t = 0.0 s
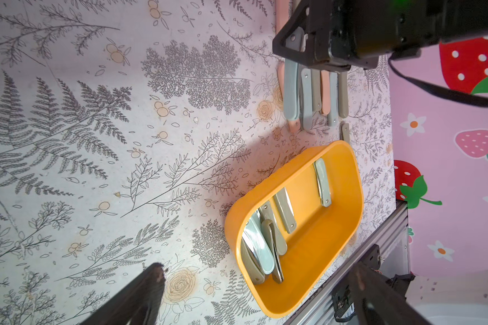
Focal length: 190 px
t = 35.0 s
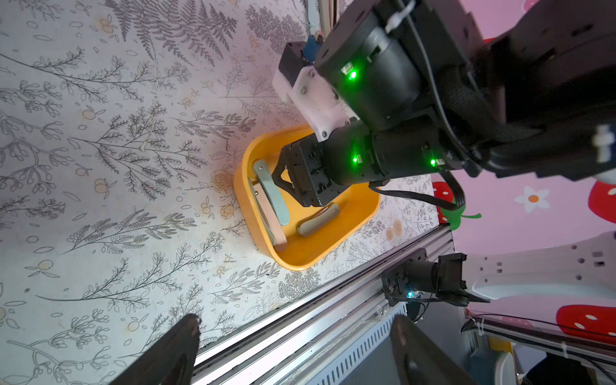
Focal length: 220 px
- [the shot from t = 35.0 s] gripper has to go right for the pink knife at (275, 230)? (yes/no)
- No.
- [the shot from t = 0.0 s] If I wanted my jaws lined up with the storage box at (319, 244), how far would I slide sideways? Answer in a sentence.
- The left/right displacement of the storage box at (319, 244) relative to the tool tip is 10.1 centimeters right.
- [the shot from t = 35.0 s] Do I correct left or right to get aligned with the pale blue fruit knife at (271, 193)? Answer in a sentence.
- With the gripper as reference, the pale blue fruit knife at (271, 193) sits to the left.
